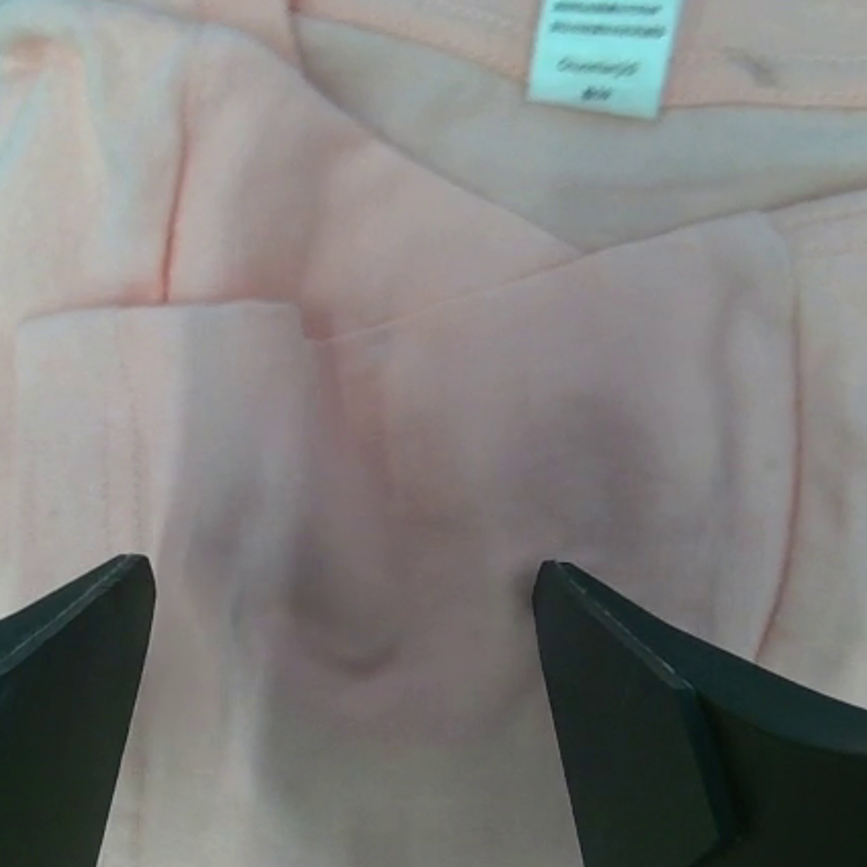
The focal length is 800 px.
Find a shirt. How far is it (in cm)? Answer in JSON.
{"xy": [473, 403], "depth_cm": 15.5}
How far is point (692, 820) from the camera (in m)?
0.082
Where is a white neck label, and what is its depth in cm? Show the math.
Position in the image: (596, 46)
Edges: (535, 36), (668, 58)
Span in the image = sqrt((668 - 535)**2 + (58 - 36)**2) = 135 px
Physical span ~ 2.6 cm
Distance = focal length * physical span / span in the image = 800 * 2.6 / 135 = 15.4 cm
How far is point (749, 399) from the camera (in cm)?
14.5
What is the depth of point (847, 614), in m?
0.139
